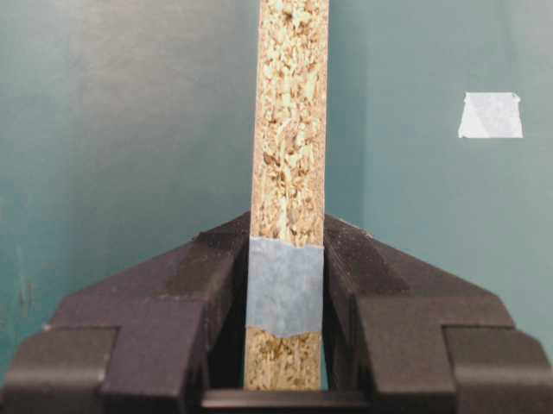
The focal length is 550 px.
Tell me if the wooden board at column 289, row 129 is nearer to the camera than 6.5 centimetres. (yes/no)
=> No.
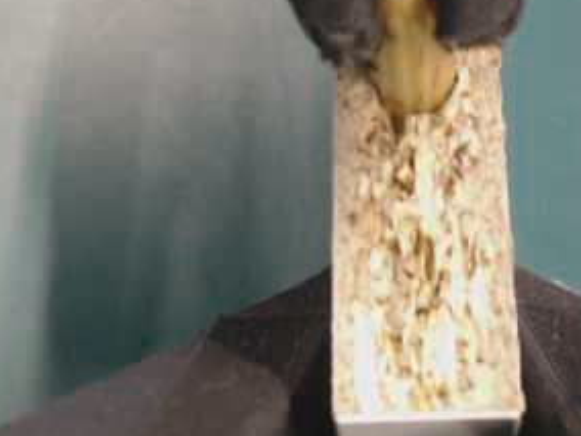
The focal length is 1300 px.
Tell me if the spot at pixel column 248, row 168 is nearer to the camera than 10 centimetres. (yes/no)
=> No.
